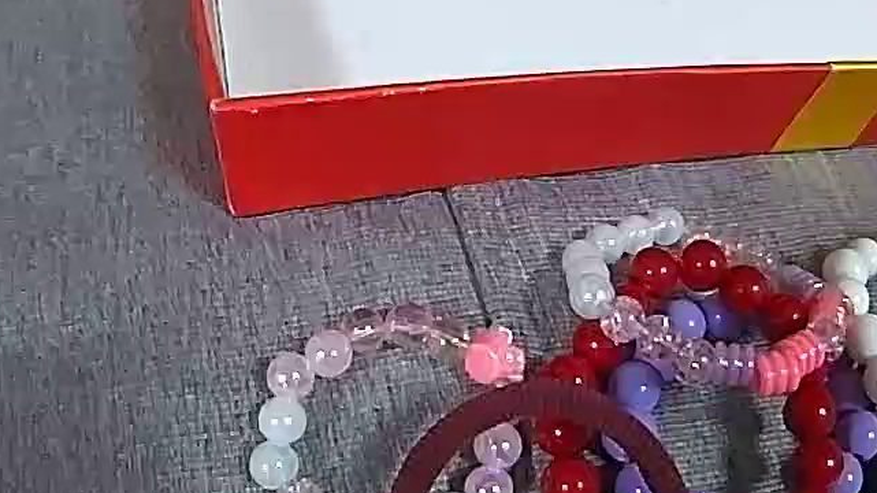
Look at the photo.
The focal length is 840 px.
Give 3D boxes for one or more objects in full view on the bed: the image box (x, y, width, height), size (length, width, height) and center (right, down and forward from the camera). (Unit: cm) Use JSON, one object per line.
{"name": "pink white bead bracelet", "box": [561, 207, 294, 189], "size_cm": [4.7, 3.7, 2.6], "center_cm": [4.6, 0.9, 14.6]}

